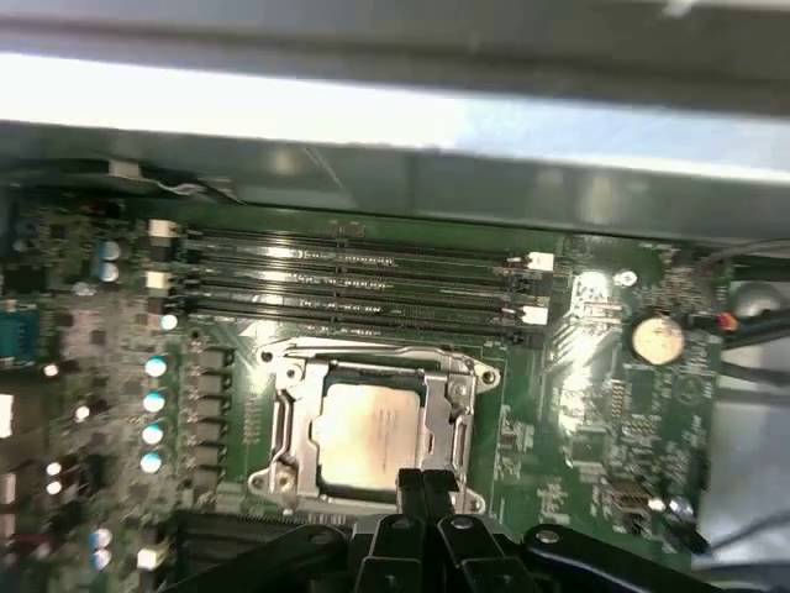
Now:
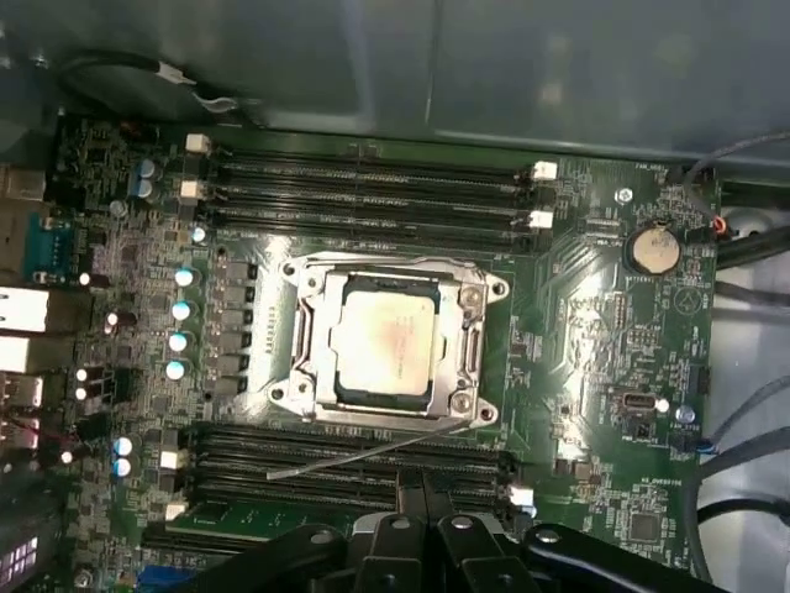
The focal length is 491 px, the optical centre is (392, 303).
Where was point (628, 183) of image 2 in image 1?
[631, 263]
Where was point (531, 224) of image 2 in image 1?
[524, 318]
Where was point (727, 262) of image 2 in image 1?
[735, 343]
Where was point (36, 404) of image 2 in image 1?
[9, 500]
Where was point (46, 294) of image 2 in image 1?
[11, 397]
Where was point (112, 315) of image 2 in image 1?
[83, 407]
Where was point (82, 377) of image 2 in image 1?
[54, 471]
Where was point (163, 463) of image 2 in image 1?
[142, 563]
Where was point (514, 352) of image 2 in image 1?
[503, 442]
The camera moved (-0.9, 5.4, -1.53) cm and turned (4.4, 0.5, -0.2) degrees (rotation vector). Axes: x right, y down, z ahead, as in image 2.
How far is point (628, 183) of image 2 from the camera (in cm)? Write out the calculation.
Same point in image 1: (631, 263)
Lens distortion: small
Without the rotation = (631, 263) rotated by (-4.4, -0.5, 0.2) degrees = (625, 302)
Shift in y = 302 - 183 = 119 px
Pixels from centre = 302 - 303 = -1 px
Depth = (focal length * move down - pixels from centre * move ahead) / shift = (491 * 5.4 - (-1) * (-1.53)) / 119 = (2651.4 - 1.53) / 119 = 2649.87 / 119 = 22.3 cm
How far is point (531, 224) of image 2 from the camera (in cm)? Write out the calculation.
Same point in image 1: (524, 318)
Lens distortion: small
Without the rotation = (524, 318) rotated by (-4.4, -0.5, 0.2) degrees = (520, 356)
Shift in y = 356 - 224 = 132 px
Pixels from centre = 356 - 303 = 53 px
Depth = (focal length * move down - pixels from centre * move ahead) / shift = (491 * 5.4 - 53 * (-1.53)) / 132 = (2651.4 - (-81.09)) / 132 = 2732.49 / 132 = 20.7 cm
